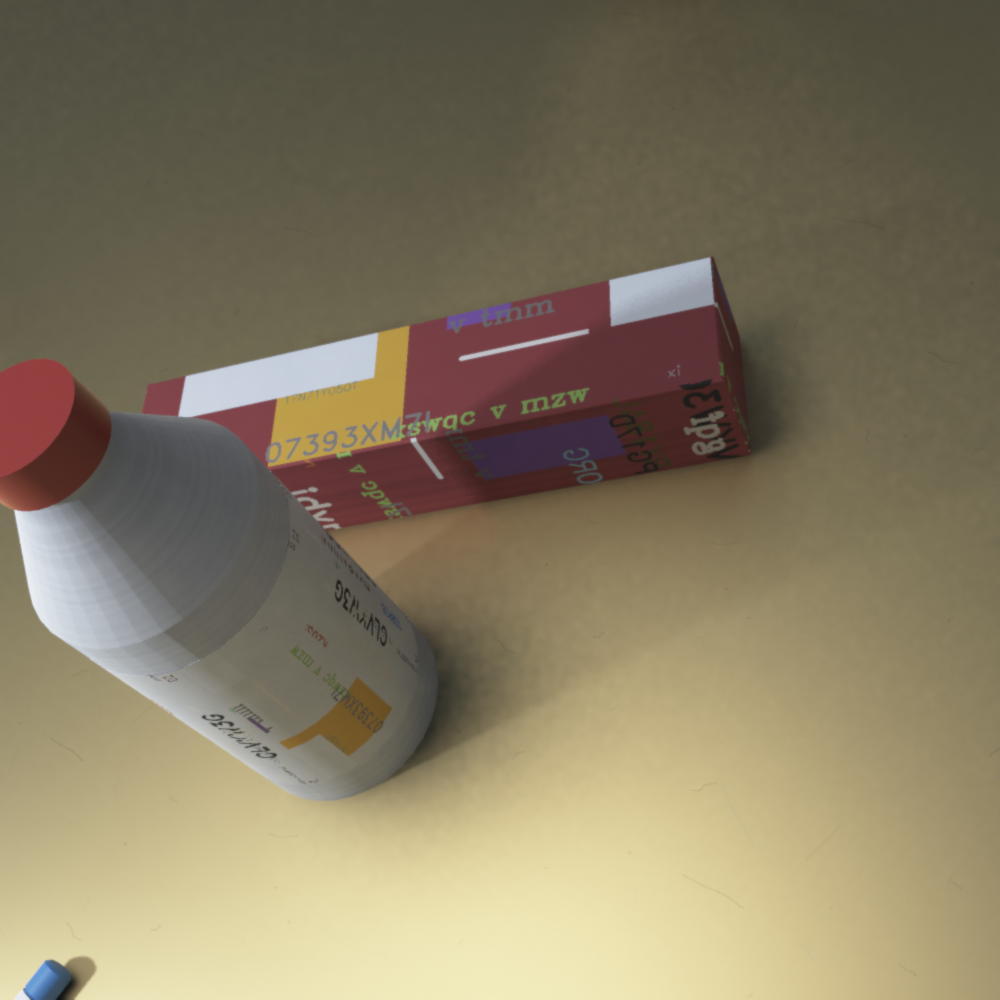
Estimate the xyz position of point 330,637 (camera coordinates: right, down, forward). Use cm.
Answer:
(-4.3, 3.5, 32.6)

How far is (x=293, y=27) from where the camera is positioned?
0.583 m

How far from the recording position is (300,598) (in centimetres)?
31.2

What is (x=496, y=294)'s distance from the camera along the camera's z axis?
45.4cm

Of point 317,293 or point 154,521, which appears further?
point 317,293

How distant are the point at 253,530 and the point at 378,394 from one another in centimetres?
10.9

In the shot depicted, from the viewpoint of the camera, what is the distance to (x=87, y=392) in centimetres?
27.2

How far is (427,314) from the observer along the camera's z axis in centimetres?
46.1

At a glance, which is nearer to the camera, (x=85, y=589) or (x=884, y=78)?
(x=85, y=589)

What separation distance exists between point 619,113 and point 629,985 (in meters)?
0.308

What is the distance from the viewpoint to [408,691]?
0.363 m

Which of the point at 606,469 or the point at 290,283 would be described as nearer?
the point at 606,469

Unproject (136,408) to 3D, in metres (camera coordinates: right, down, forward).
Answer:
(-0.137, -0.035, 0.490)

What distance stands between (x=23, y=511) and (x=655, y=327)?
0.591ft

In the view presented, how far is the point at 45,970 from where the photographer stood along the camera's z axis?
368mm

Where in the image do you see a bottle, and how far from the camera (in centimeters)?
[209,587], 28.7 centimeters

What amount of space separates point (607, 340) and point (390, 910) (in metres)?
0.170

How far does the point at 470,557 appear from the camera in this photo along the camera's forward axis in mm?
401
